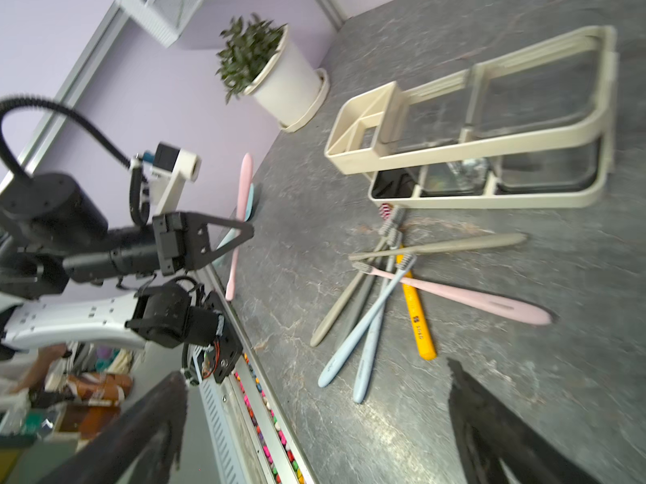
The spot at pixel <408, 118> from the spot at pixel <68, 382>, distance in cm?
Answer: Straight line: 86.1 centimetres.
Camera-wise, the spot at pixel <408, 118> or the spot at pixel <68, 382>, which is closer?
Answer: The spot at pixel <408, 118> is the nearer one.
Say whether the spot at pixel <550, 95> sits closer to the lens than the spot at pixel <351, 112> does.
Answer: yes
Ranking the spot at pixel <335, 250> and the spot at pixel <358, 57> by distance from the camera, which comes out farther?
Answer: That's the spot at pixel <358, 57>.
